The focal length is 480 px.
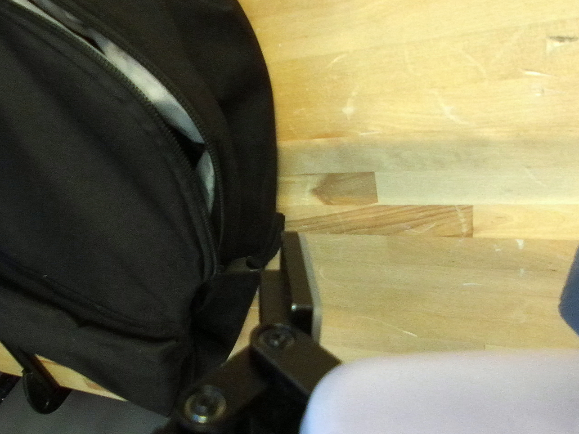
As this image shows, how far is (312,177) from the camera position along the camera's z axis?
0.35 m

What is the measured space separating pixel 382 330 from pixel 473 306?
84 millimetres

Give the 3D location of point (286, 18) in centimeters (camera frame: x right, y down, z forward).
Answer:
(-0.2, -11.7, 28.3)

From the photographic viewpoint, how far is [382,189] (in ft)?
1.11

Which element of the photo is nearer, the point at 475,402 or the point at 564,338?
the point at 475,402

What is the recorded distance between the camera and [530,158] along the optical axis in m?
0.30

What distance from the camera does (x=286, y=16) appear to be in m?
0.28

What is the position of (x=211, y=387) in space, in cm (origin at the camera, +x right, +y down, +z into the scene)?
(-1.7, 3.6, 9.8)

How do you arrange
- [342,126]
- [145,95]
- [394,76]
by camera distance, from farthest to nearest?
[342,126] > [394,76] > [145,95]

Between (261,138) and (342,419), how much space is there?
9.60 inches

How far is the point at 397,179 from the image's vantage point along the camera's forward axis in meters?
0.33

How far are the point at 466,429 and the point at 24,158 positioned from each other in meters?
0.28

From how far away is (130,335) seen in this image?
34.8 cm

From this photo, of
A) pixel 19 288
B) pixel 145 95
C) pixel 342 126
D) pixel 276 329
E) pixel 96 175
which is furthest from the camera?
pixel 19 288

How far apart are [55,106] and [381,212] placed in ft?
0.74

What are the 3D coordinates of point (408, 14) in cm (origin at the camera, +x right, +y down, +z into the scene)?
(6.3, -10.9, 26.5)

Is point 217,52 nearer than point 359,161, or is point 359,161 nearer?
point 217,52

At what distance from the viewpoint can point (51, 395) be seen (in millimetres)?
756

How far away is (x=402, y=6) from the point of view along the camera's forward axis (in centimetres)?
26.4

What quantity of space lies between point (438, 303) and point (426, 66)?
7.70 inches

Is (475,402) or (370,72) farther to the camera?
(370,72)

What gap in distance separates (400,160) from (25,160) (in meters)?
0.23

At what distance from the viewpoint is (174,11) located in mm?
238
